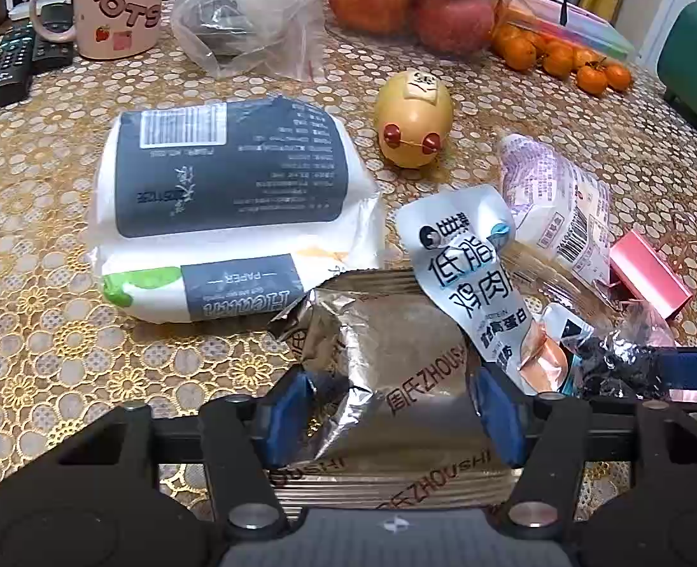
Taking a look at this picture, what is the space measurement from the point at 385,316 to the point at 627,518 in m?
0.102

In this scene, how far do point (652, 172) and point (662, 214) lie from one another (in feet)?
0.215

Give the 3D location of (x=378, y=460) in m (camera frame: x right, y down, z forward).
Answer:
(0.008, 0.051, 0.130)

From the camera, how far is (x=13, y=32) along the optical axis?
0.332m

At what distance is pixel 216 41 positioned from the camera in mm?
316

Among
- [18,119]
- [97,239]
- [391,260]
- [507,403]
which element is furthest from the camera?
[18,119]

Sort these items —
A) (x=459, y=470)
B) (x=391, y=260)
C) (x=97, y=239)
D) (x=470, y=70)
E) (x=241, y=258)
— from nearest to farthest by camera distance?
(x=459, y=470) → (x=97, y=239) → (x=241, y=258) → (x=391, y=260) → (x=470, y=70)

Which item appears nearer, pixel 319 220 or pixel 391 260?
pixel 319 220

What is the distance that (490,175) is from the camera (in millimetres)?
292

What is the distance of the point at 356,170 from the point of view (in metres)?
0.195

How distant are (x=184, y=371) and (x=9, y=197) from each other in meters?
0.161

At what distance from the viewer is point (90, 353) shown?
173 mm

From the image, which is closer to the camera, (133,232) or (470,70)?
(133,232)

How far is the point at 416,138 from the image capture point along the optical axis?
25.1 cm

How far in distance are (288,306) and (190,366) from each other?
0.150ft

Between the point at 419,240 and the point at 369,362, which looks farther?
the point at 419,240

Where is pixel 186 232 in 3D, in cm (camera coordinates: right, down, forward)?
(-6.3, -1.9, 17.6)

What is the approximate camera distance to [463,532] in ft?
0.187

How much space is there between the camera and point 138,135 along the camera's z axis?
0.160 meters

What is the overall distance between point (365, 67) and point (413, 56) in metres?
0.065

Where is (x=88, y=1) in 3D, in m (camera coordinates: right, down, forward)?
(-0.215, -0.219, 0.291)

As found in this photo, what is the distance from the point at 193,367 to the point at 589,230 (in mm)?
192

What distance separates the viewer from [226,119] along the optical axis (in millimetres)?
168
